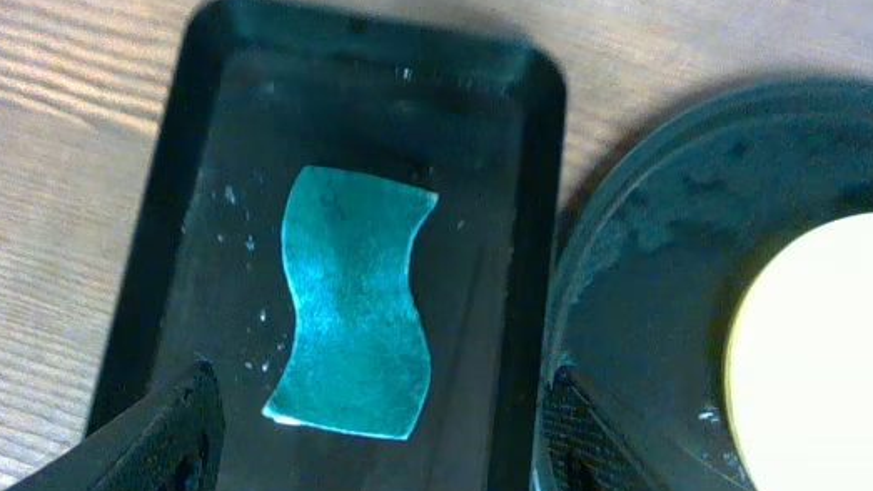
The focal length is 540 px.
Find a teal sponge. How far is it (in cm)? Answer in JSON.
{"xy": [353, 301], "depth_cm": 24.1}
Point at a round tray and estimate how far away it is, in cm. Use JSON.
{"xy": [648, 234], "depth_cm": 28.9}
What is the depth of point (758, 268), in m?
0.290
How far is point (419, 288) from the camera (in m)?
0.277
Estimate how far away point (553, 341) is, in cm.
26.8
